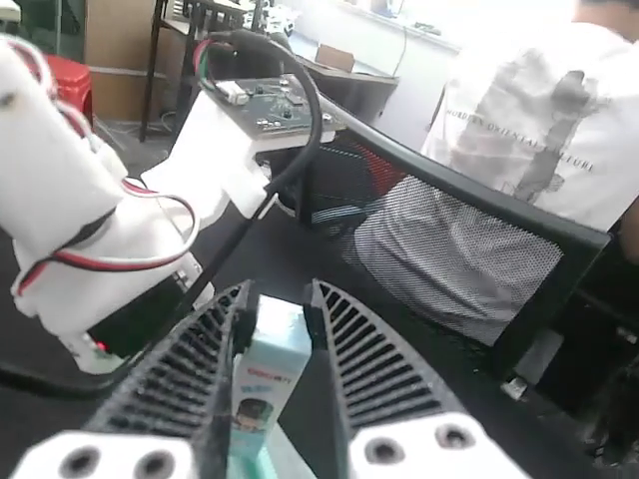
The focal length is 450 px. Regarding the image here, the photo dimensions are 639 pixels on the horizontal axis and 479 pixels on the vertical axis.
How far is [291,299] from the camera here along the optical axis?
0.517m

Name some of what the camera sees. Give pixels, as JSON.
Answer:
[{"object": "rectangular box", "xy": [268, 374]}]

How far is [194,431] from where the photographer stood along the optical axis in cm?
7.9

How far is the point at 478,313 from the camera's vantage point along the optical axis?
27.10 inches

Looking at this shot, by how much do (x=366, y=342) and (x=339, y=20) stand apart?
9.717 ft

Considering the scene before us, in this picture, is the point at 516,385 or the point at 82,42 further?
the point at 82,42

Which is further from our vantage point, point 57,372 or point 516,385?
point 516,385

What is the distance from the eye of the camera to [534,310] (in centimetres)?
61.9

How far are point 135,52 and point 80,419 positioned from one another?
248.7cm

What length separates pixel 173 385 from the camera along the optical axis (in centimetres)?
8.9

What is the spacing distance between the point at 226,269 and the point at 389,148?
0.820 ft

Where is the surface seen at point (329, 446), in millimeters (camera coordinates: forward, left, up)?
(371, -13, -174)

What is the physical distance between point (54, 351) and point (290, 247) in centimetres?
31.2

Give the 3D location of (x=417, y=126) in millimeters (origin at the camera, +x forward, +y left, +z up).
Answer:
(2653, -609, 625)

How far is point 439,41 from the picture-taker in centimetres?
245.8

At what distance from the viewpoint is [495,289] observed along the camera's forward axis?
2.179 feet

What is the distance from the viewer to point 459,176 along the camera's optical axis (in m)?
0.534

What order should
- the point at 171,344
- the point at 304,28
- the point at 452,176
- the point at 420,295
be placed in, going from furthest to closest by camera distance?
the point at 304,28 → the point at 420,295 → the point at 452,176 → the point at 171,344
